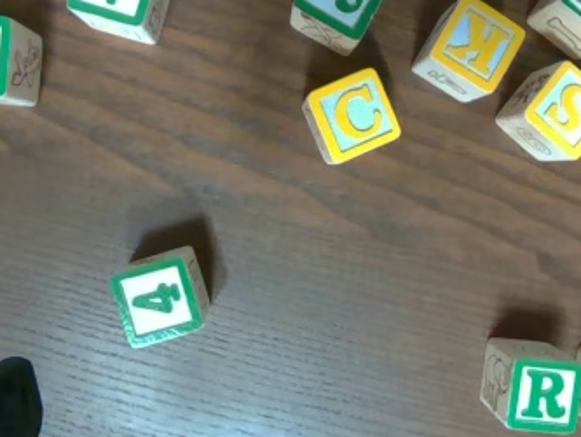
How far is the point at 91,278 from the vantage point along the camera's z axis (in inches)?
9.94

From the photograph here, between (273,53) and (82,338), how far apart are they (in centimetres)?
15.1

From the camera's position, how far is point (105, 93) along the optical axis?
0.246 m

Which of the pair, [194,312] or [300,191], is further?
[300,191]

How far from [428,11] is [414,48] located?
0.058 feet

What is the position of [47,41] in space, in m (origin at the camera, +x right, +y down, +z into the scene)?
(-0.105, -0.077, 0.244)

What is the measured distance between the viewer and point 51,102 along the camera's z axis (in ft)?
0.806

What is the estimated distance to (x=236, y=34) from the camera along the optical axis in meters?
0.246

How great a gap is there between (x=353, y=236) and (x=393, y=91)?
0.221ft

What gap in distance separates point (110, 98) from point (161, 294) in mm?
89

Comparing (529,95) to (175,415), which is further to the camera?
(175,415)

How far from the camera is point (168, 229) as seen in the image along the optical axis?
252 mm

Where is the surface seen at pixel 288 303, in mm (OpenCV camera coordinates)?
(-1, 38, 257)

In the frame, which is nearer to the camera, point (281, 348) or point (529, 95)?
point (529, 95)

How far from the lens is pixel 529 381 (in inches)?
9.12

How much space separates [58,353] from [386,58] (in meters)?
0.195

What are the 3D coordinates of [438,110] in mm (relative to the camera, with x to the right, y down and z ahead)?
(67, -49, 252)

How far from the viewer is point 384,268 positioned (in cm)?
25.7

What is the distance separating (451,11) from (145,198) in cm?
15.2

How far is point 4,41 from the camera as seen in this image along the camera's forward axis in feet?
0.699

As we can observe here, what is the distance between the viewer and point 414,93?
0.251 metres
